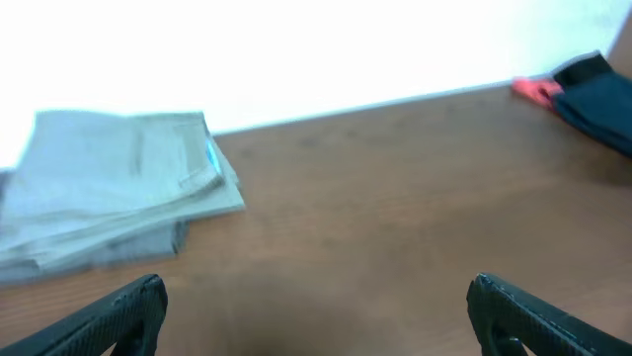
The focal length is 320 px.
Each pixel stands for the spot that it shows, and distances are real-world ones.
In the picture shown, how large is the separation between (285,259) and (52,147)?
0.411m

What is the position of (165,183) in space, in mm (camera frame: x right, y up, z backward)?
(-221, -7, -463)

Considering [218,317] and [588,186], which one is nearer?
[218,317]

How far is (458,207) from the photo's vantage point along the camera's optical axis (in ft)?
1.511

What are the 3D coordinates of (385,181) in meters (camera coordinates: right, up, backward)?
(0.107, -0.004, -0.509)

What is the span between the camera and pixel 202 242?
419 millimetres

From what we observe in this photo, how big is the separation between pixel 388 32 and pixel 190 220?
50.2 cm

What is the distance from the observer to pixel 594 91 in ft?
2.138

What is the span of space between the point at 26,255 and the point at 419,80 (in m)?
0.734

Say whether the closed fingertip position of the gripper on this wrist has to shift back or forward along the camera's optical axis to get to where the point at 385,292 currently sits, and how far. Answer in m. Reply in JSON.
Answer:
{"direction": "forward", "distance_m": 0.260}

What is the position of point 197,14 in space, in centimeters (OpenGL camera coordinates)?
(-19.1, 26.2, -50.8)

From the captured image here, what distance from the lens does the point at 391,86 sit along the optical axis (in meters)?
0.703

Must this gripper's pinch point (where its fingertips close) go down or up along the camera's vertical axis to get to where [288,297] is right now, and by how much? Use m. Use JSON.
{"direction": "down", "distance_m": 0.097}

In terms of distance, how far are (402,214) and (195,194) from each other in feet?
0.964

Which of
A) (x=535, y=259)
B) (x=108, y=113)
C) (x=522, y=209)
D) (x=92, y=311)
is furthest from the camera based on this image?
(x=108, y=113)

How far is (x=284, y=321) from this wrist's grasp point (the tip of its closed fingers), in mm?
264

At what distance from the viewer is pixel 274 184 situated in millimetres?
511

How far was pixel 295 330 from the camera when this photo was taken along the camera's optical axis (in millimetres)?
323

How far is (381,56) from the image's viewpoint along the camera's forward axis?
2.144 feet

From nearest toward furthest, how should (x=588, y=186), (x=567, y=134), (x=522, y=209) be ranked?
(x=522, y=209) < (x=588, y=186) < (x=567, y=134)

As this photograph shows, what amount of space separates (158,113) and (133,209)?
0.720 ft

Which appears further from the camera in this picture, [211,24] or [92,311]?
[211,24]

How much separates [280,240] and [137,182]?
232 mm

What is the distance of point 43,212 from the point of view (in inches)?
16.23

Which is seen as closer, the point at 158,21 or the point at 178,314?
the point at 178,314

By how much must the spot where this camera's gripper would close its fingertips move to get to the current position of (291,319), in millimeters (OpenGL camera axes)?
(-26, -113, -237)

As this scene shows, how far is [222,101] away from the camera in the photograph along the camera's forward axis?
1.975 feet
